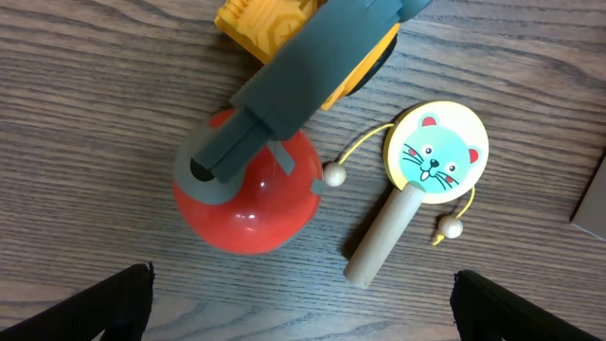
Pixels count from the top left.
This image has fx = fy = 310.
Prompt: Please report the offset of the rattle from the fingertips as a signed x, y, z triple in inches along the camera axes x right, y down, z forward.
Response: 2.5, -1.9, 2.0

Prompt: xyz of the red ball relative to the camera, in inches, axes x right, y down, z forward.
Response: -0.8, 0.7, 4.1

